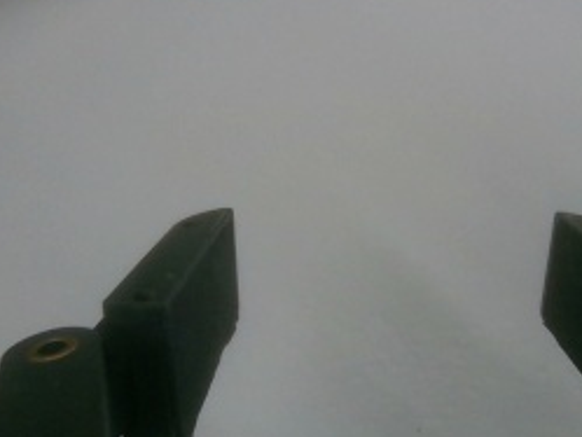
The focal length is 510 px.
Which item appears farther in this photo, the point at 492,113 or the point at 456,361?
the point at 492,113

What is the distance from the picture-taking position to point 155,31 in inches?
11.89

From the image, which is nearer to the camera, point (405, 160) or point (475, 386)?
point (475, 386)

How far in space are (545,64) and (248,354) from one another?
201mm

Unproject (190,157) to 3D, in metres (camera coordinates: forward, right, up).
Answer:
(0.249, -0.047, 0.029)

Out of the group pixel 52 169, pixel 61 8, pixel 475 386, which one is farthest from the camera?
pixel 61 8

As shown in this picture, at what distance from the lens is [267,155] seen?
0.795 ft

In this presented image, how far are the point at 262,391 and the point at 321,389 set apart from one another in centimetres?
2.1

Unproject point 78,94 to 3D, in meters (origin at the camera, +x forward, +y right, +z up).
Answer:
(0.282, -0.112, 0.066)

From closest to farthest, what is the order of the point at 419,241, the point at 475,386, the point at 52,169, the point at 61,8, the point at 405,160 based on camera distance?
the point at 475,386, the point at 419,241, the point at 405,160, the point at 52,169, the point at 61,8

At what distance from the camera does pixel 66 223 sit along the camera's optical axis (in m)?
0.239

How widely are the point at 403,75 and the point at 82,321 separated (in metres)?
0.186

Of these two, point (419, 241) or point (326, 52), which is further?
point (326, 52)

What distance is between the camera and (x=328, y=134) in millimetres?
243

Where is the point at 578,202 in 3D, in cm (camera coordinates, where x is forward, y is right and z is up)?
(20.3, 12.2, 0.7)

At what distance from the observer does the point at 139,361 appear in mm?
71

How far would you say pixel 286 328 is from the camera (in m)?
0.197

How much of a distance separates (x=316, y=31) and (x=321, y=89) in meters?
0.046

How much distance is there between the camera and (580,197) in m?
0.204

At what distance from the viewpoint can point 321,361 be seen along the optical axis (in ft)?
0.618

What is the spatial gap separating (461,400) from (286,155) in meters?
0.131

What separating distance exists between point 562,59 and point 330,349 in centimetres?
18.8

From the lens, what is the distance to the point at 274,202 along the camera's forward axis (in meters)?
0.228
